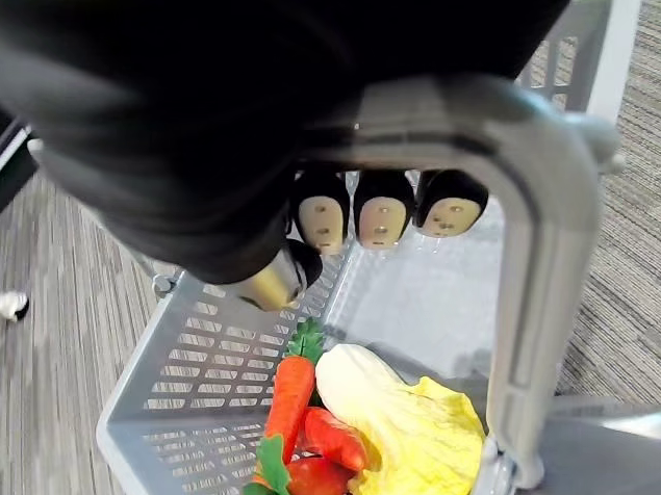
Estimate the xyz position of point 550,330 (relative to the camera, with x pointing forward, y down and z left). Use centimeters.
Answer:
(6.7, 1.8, -4.6)

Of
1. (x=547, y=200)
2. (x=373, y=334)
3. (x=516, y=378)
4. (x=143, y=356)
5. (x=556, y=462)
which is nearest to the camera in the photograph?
(x=547, y=200)

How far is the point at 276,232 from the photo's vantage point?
80 mm

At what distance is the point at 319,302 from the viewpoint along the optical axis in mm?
374

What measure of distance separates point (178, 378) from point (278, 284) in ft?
0.760

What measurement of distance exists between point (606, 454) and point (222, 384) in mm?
294

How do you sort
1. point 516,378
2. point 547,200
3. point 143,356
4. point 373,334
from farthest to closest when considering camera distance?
1. point 373,334
2. point 143,356
3. point 516,378
4. point 547,200

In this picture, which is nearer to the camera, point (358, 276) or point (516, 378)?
point (516, 378)

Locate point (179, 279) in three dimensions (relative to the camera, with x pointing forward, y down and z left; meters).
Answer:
(0.251, 0.026, 0.122)

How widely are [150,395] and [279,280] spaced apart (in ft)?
0.766

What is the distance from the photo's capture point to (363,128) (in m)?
0.061

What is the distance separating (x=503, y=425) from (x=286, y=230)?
3.41 inches

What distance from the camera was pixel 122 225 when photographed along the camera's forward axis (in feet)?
0.210

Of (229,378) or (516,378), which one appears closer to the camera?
(516,378)

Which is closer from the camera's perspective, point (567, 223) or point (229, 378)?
point (567, 223)

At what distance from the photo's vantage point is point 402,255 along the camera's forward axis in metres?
0.373

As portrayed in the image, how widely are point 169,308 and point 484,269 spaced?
0.299m

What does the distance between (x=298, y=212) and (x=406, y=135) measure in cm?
4.5

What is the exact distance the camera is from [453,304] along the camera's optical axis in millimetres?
327

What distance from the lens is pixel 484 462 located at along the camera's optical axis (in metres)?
0.120

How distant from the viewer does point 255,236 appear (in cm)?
7.4

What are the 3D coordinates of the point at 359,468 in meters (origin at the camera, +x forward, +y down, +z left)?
(0.226, 0.163, -0.021)

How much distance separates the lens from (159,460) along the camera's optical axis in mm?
217
